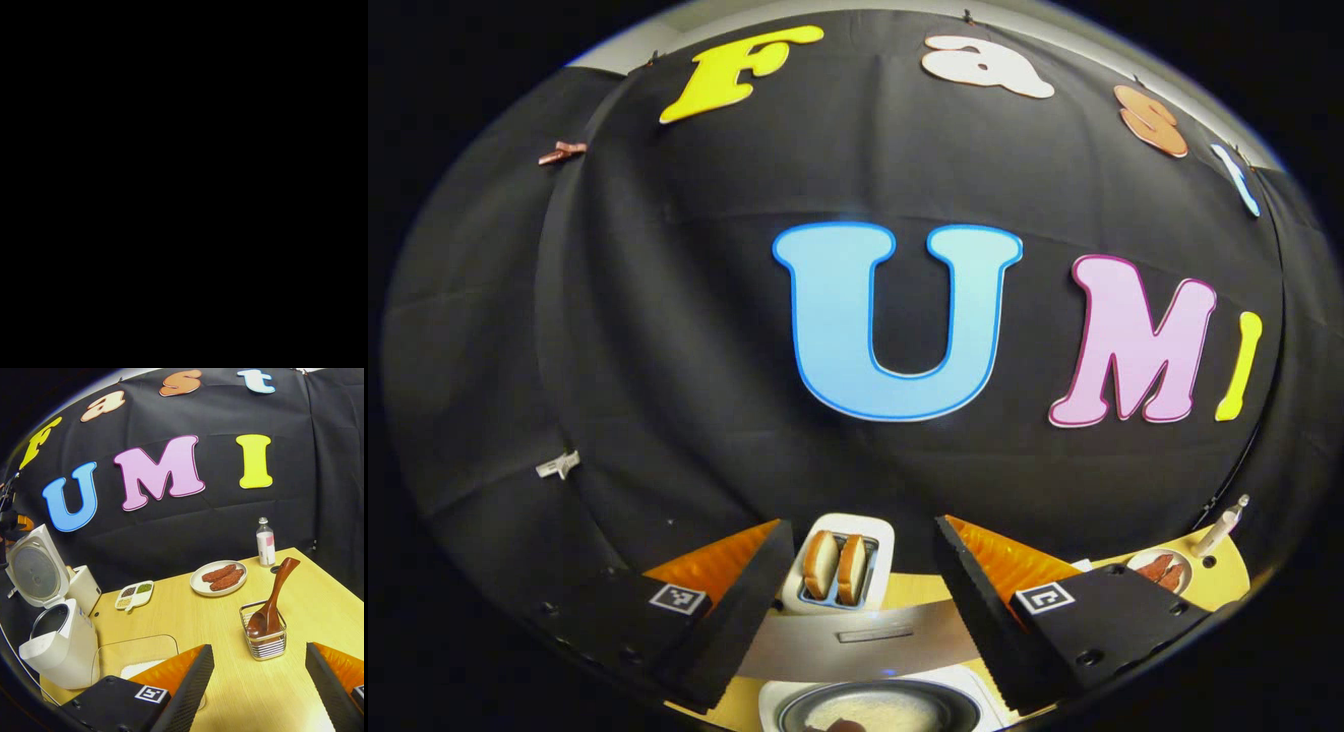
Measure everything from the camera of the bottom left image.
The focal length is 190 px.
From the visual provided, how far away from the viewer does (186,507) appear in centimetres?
79.4

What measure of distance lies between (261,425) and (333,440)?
0.362m

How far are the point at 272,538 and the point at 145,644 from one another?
0.532 metres

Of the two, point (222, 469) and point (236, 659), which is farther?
point (222, 469)

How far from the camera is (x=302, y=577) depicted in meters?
0.492

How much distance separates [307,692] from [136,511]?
85.4 cm

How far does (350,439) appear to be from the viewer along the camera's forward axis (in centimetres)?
45.0

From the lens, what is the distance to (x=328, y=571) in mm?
813

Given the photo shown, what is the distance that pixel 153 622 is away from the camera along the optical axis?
21.16 inches

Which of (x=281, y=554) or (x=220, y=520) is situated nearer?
(x=281, y=554)

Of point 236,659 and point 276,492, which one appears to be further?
point 276,492

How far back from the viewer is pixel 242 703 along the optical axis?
214 mm

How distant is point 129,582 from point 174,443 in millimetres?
721

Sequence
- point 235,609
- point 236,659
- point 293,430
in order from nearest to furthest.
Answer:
point 236,659 < point 235,609 < point 293,430

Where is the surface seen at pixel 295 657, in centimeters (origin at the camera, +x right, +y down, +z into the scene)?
(19.9, 24.1, 26.2)

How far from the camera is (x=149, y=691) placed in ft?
0.228

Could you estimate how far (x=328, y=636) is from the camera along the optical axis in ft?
0.873

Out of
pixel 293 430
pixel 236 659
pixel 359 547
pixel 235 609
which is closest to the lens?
pixel 236 659

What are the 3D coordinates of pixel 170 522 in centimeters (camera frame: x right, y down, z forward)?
(-5.4, -13.3, 81.0)

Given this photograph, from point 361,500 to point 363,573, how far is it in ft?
1.332

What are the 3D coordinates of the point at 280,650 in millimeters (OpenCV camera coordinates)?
(168, 219, 273)

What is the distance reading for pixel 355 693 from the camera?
3.2 centimetres
